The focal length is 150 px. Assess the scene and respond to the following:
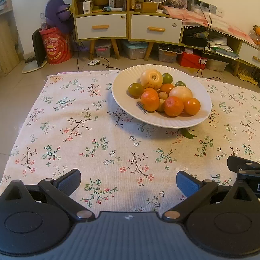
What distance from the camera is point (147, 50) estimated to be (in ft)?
3.410

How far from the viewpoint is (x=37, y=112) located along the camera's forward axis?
292mm

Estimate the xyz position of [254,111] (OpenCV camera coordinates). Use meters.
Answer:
(0.374, -0.061, 0.330)

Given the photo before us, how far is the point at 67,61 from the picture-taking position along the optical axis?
111.2cm

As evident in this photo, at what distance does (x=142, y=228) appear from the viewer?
0.169 ft

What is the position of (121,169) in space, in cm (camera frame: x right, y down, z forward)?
(-1.3, 6.1, 22.6)

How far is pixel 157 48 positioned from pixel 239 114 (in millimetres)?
972

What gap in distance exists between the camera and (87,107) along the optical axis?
297 mm

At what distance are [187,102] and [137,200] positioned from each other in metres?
0.187

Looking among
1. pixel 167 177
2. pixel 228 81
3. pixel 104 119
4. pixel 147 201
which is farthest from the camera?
pixel 228 81

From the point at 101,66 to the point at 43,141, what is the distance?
0.929 metres

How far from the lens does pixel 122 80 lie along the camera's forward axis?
1.018 ft

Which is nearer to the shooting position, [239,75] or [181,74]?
[181,74]

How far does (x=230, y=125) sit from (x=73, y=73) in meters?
0.441

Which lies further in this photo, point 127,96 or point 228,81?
point 228,81

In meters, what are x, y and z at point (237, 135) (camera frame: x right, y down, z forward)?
(0.241, 0.010, 0.270)

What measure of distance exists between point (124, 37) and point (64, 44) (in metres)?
0.513

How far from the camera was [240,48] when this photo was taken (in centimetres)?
82.8

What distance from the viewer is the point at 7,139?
2.102ft

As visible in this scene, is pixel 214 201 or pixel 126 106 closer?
pixel 214 201

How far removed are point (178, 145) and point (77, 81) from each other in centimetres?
29.7

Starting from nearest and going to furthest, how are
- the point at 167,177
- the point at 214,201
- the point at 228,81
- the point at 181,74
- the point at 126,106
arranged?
the point at 214,201, the point at 167,177, the point at 126,106, the point at 181,74, the point at 228,81

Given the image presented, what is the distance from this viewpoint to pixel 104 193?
0.201 m
